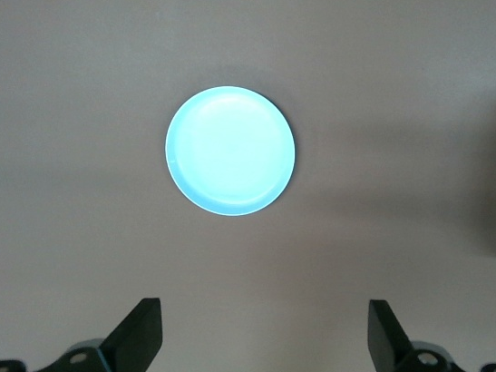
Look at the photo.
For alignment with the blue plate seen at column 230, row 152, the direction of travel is left.
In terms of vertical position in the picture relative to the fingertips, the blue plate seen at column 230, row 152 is further up.
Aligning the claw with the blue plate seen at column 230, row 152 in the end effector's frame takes 71 mm left and 80 mm up.
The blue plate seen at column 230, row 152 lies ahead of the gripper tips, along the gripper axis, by 354 mm.
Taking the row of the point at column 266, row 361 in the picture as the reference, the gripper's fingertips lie above it.
